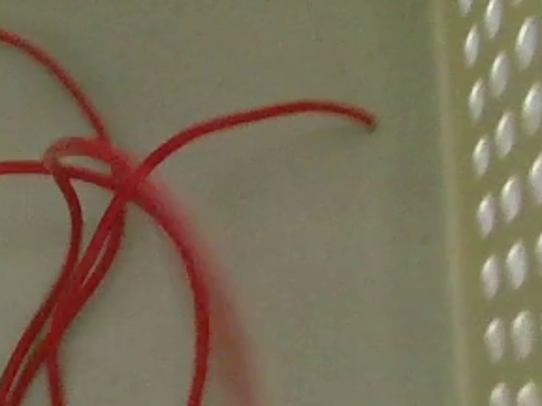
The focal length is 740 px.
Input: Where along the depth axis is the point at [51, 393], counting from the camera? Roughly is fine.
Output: Approximately 19 centimeters.
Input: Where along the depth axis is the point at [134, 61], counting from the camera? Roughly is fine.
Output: Approximately 22 centimeters.
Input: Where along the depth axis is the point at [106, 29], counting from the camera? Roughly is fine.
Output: Approximately 22 centimeters.
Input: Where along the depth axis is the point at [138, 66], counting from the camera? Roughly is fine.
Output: Approximately 22 centimeters.
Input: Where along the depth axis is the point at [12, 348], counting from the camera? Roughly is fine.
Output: Approximately 19 centimeters.
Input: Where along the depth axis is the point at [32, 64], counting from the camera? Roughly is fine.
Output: Approximately 22 centimeters.
